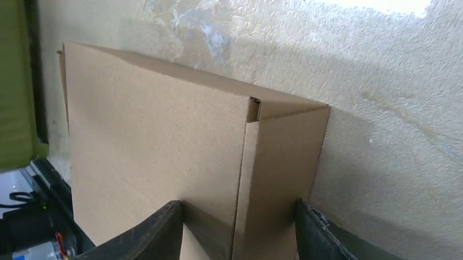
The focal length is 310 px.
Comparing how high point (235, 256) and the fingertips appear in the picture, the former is lower.
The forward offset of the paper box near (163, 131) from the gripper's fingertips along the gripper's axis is 1.7 cm.
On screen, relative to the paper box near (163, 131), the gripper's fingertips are lower.
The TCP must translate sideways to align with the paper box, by 3.3 cm left.
